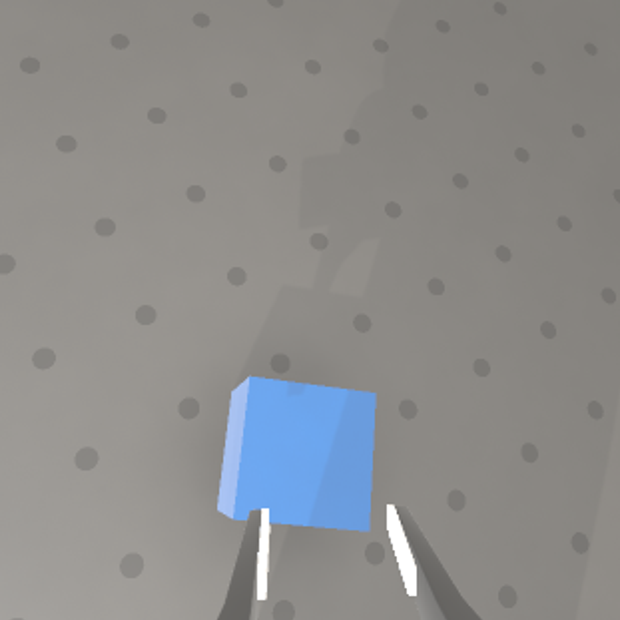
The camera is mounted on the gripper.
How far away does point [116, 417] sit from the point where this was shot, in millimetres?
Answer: ~265 millimeters.
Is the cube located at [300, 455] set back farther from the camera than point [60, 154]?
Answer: No.
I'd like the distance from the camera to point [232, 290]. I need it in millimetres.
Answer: ~293 millimeters.
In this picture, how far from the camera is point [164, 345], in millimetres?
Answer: ~278 millimeters.
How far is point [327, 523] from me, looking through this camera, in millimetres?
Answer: ~227 millimeters.
